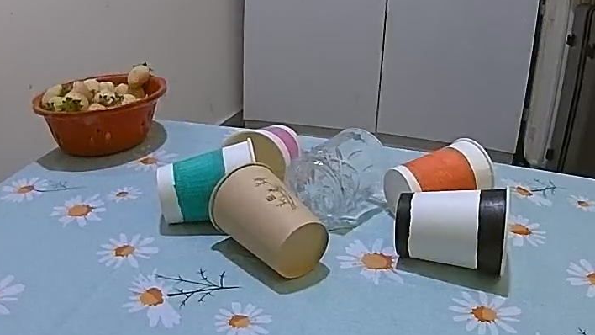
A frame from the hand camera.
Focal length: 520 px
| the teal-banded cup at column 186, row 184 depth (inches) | 17.4 |
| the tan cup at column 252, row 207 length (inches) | 4.1 |
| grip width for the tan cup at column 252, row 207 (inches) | 2.2 |
